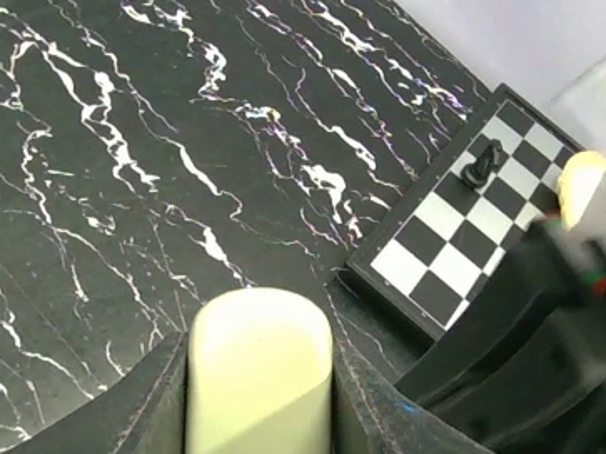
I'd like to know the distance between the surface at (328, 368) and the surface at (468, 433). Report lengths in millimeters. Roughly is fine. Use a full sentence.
Taking depth into account, the surface at (328, 368) and the surface at (468, 433) are 87 mm apart.

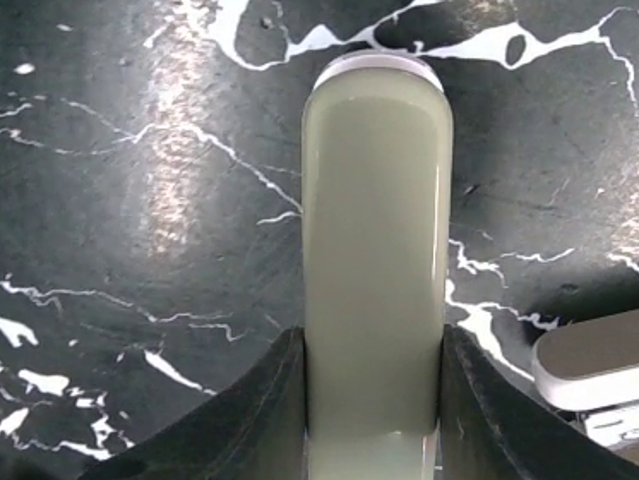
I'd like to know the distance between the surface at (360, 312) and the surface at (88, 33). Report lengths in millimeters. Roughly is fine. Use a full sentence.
Taking depth into account, the surface at (360, 312) and the surface at (88, 33) are 99 mm apart.

